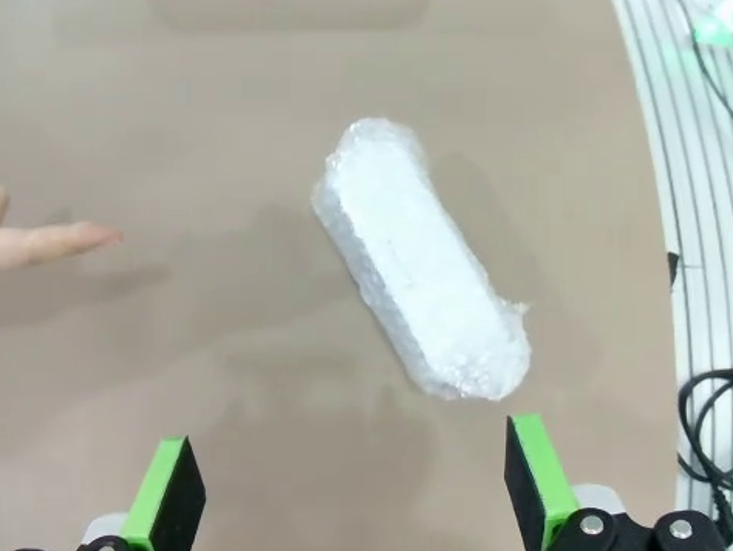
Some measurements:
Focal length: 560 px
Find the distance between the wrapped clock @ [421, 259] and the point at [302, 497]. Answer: 6.9 in
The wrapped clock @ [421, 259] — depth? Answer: 12.0 in
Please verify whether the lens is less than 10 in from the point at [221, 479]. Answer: No
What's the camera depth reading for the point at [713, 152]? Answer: 22.5 in
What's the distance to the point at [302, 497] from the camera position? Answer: 13.7 in
